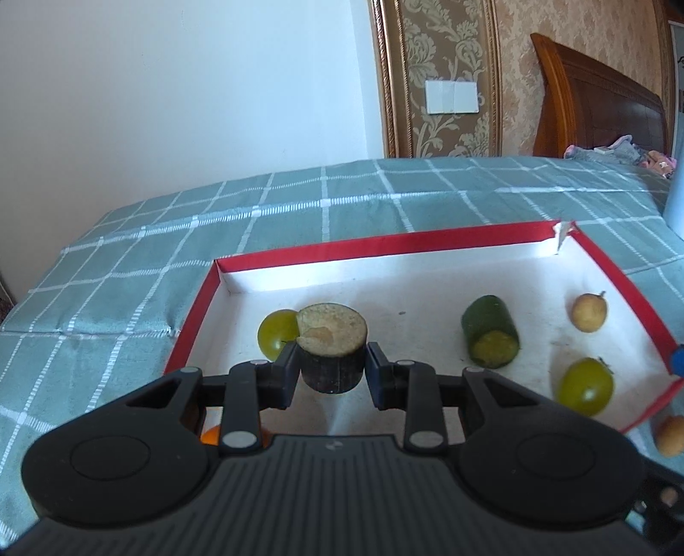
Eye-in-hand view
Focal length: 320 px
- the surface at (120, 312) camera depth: 0.252 m
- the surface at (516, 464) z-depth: 0.046 m
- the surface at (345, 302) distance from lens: 0.231 m
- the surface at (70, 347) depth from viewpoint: 0.214 m
